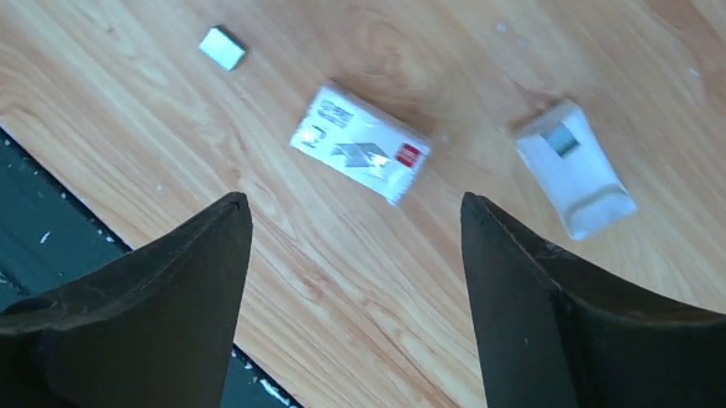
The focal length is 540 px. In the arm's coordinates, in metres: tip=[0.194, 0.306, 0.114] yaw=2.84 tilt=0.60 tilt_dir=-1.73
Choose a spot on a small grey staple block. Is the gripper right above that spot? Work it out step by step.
Small grey staple block: pixel (222, 49)
Going straight down, the gripper lands at: (361, 129)
Offset right in the picture ≈ -0.062 m
Offset up in the picture ≈ 0.031 m
Picture right, in the arm's axes = (cos(yaw), sin(yaw)) = (cos(2.84), sin(2.84)) = (-0.955, 0.297)
Picture up, in the arm's axes = (-sin(yaw), cos(yaw)) = (-0.297, -0.955)
Move = offset right · picture right + offset up · picture up = -0.062 · (-0.955, 0.297) + 0.031 · (-0.297, -0.955) = (0.050, -0.048) m
Goal = tip + move = (0.194, 0.306) + (0.050, -0.048) = (0.244, 0.258) m
Length of the move = √(0.050² + (-0.048)²) = 0.069 m
Lined up (within 0.02 m)? 0.069 ≥ 0.02, so no
